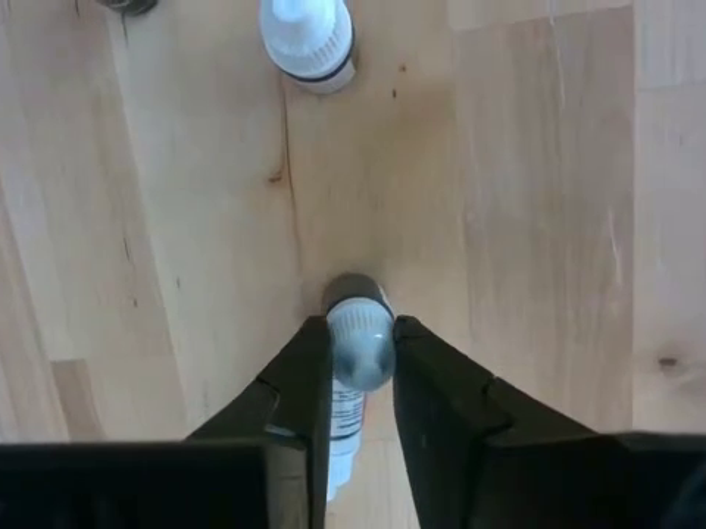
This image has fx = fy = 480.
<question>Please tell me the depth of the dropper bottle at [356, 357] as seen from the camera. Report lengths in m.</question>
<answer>0.097 metres</answer>
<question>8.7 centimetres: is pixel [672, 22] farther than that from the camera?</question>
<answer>yes</answer>
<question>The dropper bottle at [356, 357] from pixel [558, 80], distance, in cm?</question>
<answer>8.7 centimetres</answer>
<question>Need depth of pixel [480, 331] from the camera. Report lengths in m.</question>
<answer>0.139 metres</answer>
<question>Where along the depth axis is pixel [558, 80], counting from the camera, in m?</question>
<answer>0.123 metres</answer>
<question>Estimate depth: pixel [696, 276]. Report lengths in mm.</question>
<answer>132 millimetres</answer>
